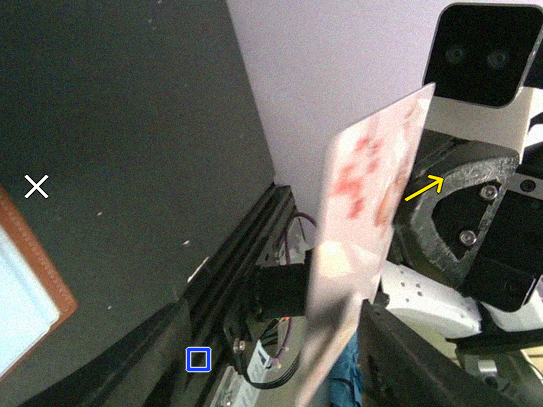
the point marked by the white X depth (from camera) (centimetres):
18.0
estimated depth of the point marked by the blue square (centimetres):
7.6
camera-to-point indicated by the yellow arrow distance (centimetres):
10.6
